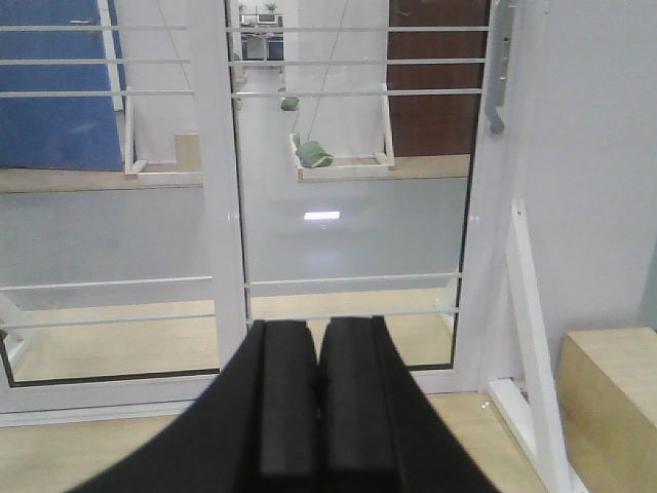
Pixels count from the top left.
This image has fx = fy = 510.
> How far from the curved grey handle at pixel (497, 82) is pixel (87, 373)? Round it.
130 centimeters
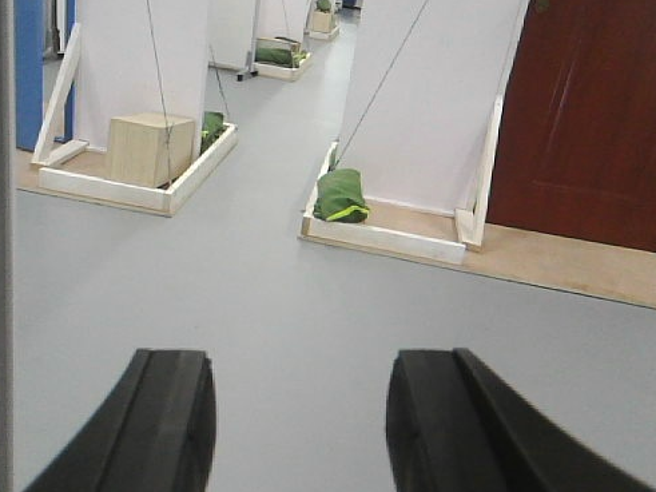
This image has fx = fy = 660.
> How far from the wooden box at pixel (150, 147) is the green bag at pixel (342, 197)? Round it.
80 centimeters
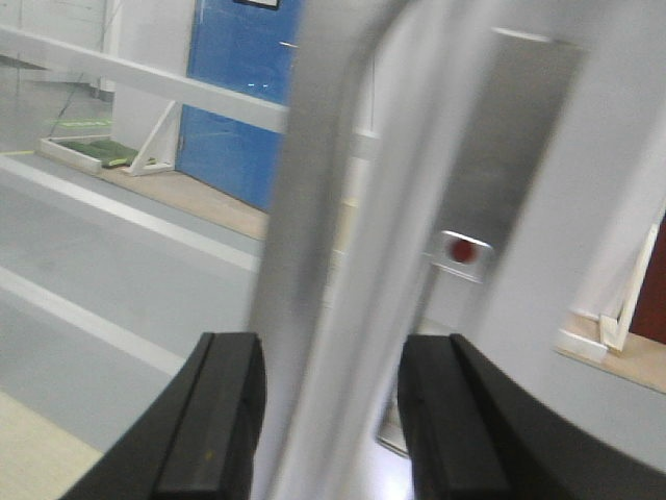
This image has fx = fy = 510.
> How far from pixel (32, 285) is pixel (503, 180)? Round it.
23 centimeters
